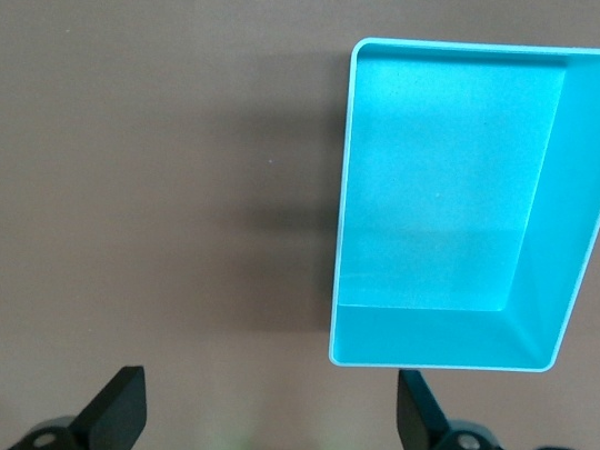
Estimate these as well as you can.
### camera to the bin at pixel [579, 211] distance pls
I need it in inches.
16.1 inches

### Check if the point at [257, 303] is closer to camera than the point at [290, 126].
no

